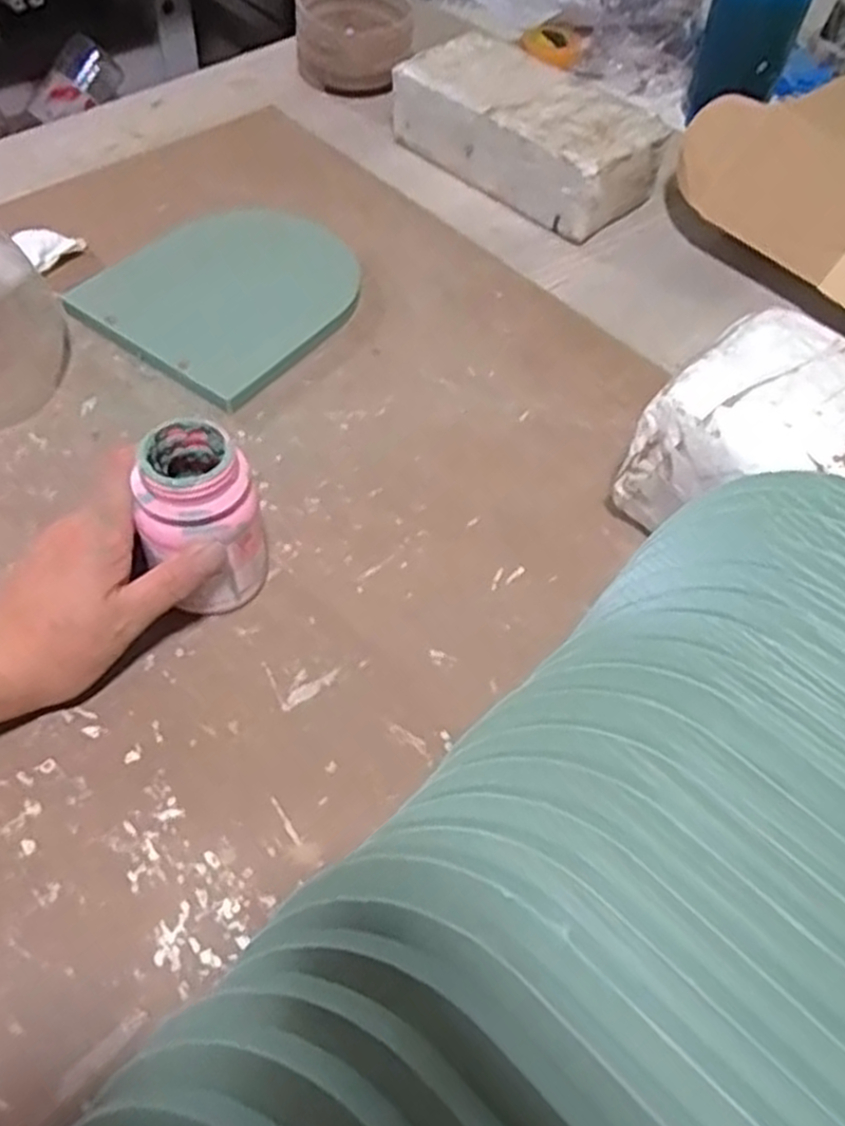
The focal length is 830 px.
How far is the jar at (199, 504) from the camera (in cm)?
39.5
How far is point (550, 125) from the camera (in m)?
0.619
